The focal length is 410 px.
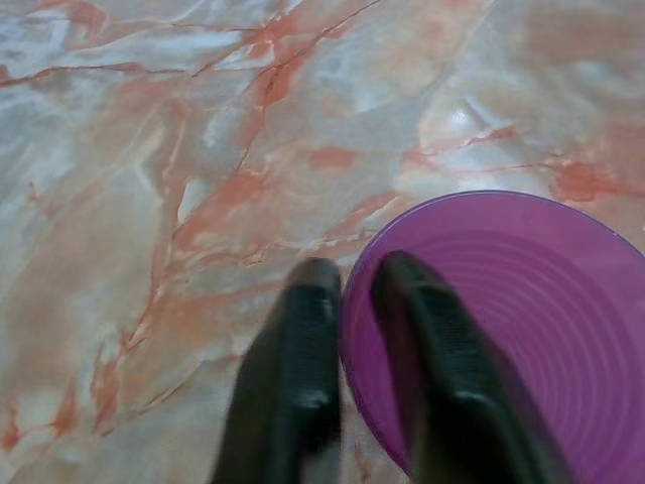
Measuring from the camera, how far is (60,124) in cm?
26.7

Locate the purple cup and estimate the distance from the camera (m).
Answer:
(523,324), 0.128 m

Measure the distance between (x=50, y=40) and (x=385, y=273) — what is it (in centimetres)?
36.4

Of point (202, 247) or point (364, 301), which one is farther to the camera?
point (202, 247)

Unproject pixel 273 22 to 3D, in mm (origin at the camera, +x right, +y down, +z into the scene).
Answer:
(-39, -162, 296)

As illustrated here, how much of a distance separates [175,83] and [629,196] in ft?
0.89

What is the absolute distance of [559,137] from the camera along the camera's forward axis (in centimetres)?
21.4

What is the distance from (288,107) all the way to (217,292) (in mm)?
124

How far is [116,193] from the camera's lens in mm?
230

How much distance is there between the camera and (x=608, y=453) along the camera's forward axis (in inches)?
3.94

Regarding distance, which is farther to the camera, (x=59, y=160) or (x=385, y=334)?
(x=59, y=160)

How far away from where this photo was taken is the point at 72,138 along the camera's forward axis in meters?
0.26

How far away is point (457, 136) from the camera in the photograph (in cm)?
22.2

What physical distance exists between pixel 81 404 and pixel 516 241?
0.602ft

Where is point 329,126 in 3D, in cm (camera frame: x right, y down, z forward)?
(0.2, -6.8, 23.6)

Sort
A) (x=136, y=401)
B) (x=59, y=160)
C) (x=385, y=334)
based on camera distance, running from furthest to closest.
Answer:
1. (x=59, y=160)
2. (x=136, y=401)
3. (x=385, y=334)

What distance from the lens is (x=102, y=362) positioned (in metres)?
0.18

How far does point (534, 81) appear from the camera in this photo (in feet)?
0.78
